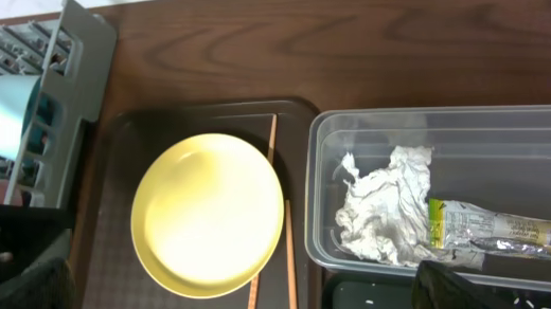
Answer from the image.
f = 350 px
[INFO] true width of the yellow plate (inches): 7.3
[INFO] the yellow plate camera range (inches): 16.1
